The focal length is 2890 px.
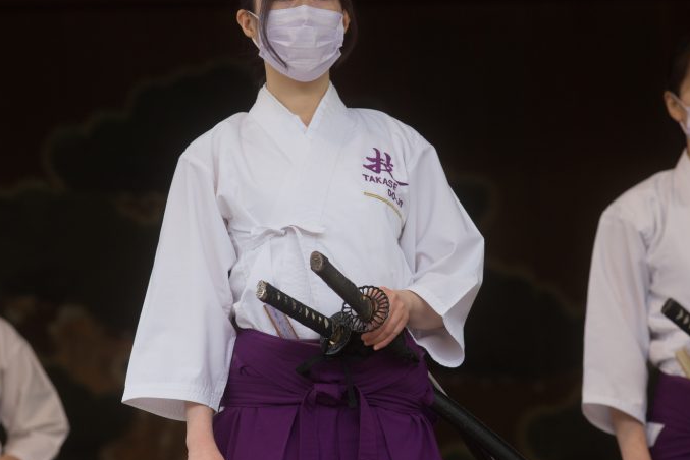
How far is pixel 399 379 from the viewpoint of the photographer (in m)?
5.48

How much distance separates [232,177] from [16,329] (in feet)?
20.8

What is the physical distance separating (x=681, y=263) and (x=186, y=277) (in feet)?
7.09

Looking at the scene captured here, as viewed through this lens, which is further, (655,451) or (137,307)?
(137,307)

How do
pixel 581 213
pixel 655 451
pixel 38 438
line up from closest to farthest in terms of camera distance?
pixel 655 451, pixel 38 438, pixel 581 213

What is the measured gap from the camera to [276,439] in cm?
535

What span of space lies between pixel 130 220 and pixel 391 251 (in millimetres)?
6427

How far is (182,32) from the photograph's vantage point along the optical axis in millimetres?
12034

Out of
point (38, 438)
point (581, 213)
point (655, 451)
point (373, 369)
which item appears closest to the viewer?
point (373, 369)

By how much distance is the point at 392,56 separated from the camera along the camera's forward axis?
11.9 m

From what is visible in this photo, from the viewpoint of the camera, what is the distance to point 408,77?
1192 centimetres

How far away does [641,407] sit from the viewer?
7.29 metres

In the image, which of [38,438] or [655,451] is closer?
[655,451]

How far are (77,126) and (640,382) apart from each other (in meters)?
5.11

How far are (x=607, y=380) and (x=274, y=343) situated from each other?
2083 millimetres

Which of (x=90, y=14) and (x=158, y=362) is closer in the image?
(x=158, y=362)

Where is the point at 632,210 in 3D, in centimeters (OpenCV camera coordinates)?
(76, -5, 766)

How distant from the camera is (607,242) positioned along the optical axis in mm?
7629

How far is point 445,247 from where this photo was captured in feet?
19.3

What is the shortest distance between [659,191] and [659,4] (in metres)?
4.20

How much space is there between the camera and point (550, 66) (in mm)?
11918

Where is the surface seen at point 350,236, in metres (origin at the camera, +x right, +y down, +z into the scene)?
(0.01, 0.01, 5.56)

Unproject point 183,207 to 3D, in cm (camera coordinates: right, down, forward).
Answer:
(-32, -5, 573)
